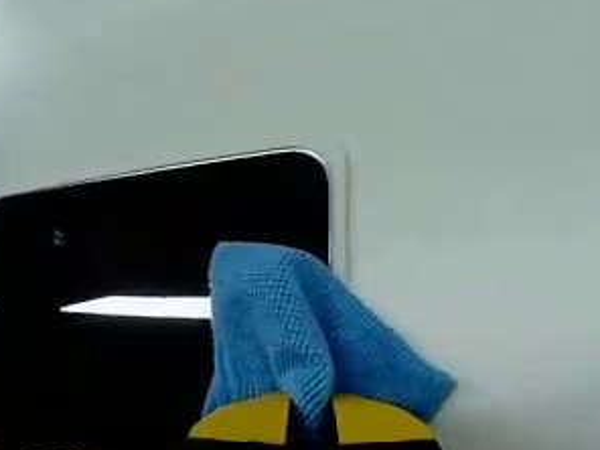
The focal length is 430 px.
Along the depth axis, point <205, 51> lies beyond point <371, 209> by 5.4 cm.
Along the depth axis, point <254, 104> lies beyond point <343, 388> by 7.0 cm.
Of point <67, 183> and point <598, 327>, the one farther from the camera is point <67, 183>.
In camera coordinates, point <244, 282> has a depth of 12.6 cm.
The estimated distance from point <254, 104> to point <371, 209> is 7.3 cm.
